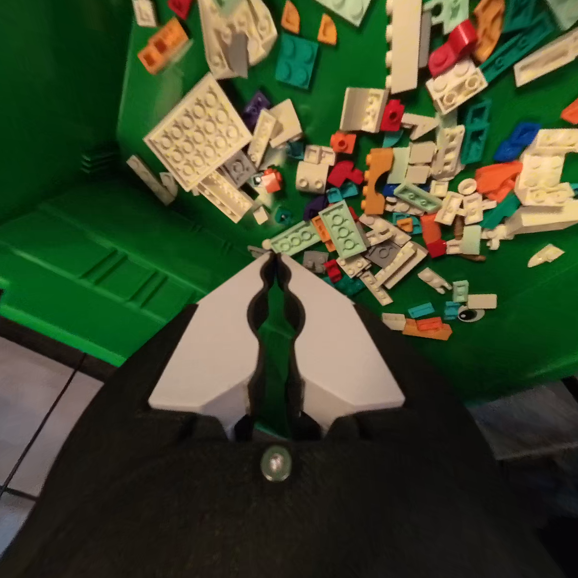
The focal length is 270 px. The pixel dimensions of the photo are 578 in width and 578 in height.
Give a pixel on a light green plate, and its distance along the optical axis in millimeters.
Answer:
(294,238), 172 millimeters

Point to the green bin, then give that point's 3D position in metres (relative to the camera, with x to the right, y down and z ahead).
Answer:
[76,267], at (-0.102, -0.011, 0.123)

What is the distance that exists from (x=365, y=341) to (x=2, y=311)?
0.460ft

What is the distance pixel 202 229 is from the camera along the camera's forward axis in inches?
7.06

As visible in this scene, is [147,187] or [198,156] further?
[147,187]

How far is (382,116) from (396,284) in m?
0.108

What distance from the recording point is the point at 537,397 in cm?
149.6

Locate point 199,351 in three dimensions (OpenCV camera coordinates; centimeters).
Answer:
(-2.6, 1.8, 7.7)

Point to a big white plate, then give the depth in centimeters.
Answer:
(198,137), 13.3 centimeters

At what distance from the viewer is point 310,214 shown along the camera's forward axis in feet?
0.509

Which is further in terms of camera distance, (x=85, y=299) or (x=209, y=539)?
(x=85, y=299)

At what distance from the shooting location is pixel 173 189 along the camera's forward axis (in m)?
0.162

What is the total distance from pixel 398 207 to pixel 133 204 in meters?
0.158

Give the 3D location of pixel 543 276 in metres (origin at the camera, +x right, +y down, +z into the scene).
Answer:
(0.155, -0.008, 0.168)

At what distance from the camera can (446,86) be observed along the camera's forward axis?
4.37 inches

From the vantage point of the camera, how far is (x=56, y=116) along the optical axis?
11.0cm

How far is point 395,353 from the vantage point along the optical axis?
0.261 feet

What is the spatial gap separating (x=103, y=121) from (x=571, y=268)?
27.4 cm

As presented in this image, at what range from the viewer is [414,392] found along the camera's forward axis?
0.226ft

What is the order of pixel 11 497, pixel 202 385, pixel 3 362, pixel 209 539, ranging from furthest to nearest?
pixel 3 362 > pixel 11 497 > pixel 202 385 > pixel 209 539
